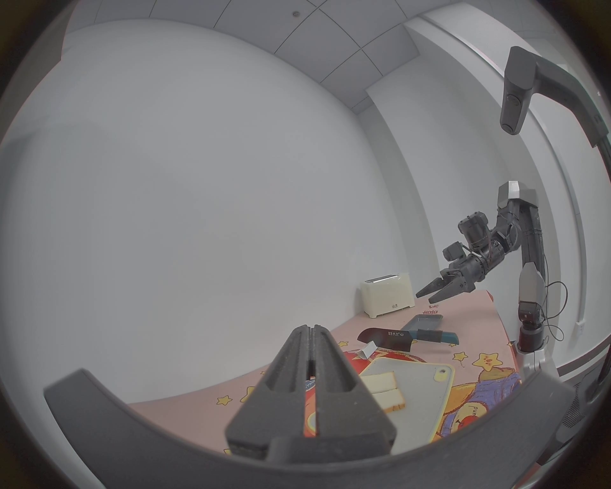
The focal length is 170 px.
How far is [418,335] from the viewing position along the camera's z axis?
34.4 cm

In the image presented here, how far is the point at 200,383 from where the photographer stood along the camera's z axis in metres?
0.31

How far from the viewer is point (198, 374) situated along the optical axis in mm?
313
